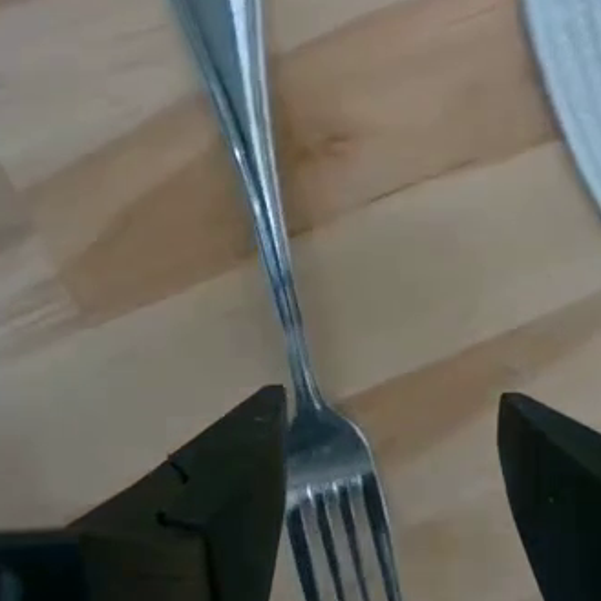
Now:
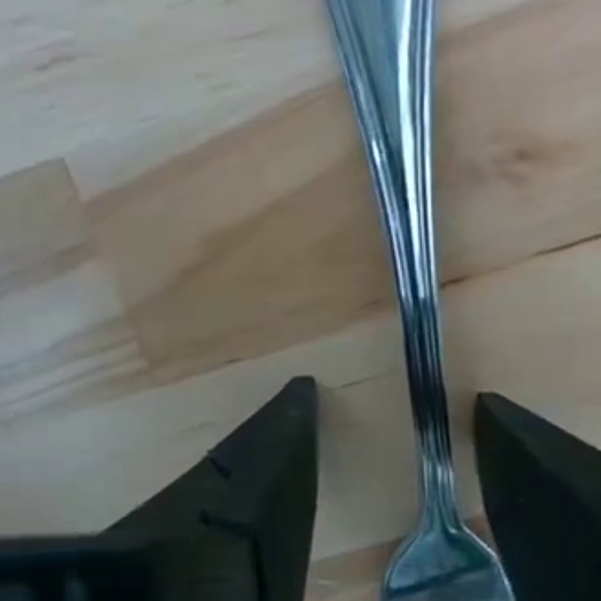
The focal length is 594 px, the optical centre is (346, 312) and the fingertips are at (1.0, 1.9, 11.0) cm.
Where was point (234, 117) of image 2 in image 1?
[127, 123]
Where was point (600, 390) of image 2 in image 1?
[411, 299]
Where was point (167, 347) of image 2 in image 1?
[94, 298]
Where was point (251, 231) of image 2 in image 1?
[148, 206]
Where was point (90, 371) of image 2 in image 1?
[35, 321]
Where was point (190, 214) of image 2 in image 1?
[100, 197]
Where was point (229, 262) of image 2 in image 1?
[134, 230]
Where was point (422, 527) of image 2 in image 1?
[298, 408]
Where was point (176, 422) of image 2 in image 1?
[106, 354]
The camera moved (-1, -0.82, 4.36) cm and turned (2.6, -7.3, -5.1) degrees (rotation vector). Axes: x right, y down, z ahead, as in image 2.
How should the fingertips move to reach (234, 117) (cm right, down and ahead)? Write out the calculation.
Same point in image 1: (127, 123)
Lens distortion: small
Corrected for the turn = (127, 123) rotated by (-2.6, 7.3, 5.1) degrees = (227, 144)
Shift in y = 144 − 117 = 27 px
Pixels from centre = 144 − 312 = -168 px
Depth = (focal length × move down − pixels from centre × move ahead) ÷ shift = (594 × (-0.82) − (-168) × 4.36) ÷ 27 = (-487.08 − (-732.48)) ÷ 27 = 245.4 ÷ 27 = 9.1 cm
Right of the camera = (x − centre x) × depth ÷ focal length = (234 − 346) × 9.1 ÷ 594 = -1.7 cm
Down from the camera = (y − centre y) × depth ÷ focal length = (117 − 312) × 9.1 ÷ 594 = -3.0 cm
From the fingertips = (right, down, depth) − fingertips = (-1.7, -3.0, 9.1) − (1.0, 1.9, 11.0) = (-2.7, -4.9, -1.9) cm
Between the fingers? no
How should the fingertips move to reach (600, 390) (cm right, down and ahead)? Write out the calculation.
Same point in image 1: (411, 299)
Lens distortion: small
Corrected for the turn = (411, 299) rotated by (-2.6, 7.3, 5.1) degrees = (489, 335)
Shift in x = 489 − 600 = -111 px
Pixels from centre = 489 − 346 = 143 px
Depth = (focal length × move right − pixels from centre × move ahead) ÷ shift = (594 × (-1) − 143 × 4.36) ÷ (-111) = (-594 − 623.48) ÷ (-111) = -1217.48 ÷ (-111) = 11.0 cm
Right of the camera = (x − centre x) × depth ÷ focal length = (600 − 346) × 11.0 ÷ 594 = 4.7 cm
Down from the camera = (y − centre y) × depth ÷ focal length = (390 − 312) × 11.0 ÷ 594 = 1.4 cm
From the fingertips = (right, down, depth) − fingertips = (4.7, 1.4, 11.0) − (1.0, 1.9, 11.0) = (3.7, -0.5, 0.0) cm
Between the fingers? maybe
